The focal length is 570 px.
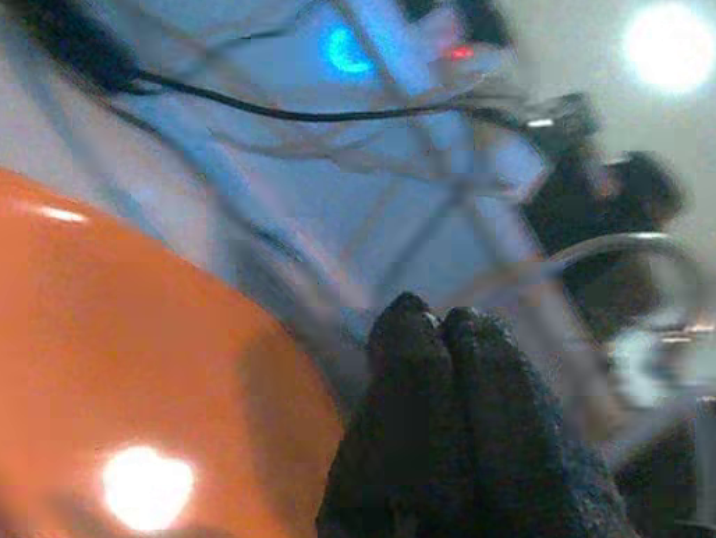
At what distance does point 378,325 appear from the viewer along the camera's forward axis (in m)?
0.087

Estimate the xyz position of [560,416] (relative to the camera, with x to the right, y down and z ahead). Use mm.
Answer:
(25, 18, 68)

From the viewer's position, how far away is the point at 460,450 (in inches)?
2.40

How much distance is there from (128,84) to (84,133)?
0.125m

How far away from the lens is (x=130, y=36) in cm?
44.5

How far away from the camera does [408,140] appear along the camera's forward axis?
54.9 cm

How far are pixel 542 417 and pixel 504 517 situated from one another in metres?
0.014

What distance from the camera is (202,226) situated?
40.0cm

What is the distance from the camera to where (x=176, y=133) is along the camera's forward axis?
47.5 cm

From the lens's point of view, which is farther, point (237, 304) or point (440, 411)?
point (237, 304)

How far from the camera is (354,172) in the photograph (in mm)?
555

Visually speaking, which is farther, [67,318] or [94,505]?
[67,318]

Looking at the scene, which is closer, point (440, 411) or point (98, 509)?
point (440, 411)

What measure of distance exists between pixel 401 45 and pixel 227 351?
1.195ft

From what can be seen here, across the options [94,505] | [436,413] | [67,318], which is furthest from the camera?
[67,318]

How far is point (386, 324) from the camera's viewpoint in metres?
0.084

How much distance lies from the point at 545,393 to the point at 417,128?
1.639 feet

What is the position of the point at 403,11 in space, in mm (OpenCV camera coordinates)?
(43, -240, 529)

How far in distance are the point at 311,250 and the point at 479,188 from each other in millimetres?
185

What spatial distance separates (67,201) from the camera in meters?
0.235

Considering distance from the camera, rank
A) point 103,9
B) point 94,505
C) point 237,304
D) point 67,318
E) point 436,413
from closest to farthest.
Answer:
point 436,413 < point 94,505 < point 67,318 < point 237,304 < point 103,9

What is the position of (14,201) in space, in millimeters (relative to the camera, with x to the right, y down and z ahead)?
(-121, -24, 205)

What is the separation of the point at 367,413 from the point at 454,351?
0.055 feet
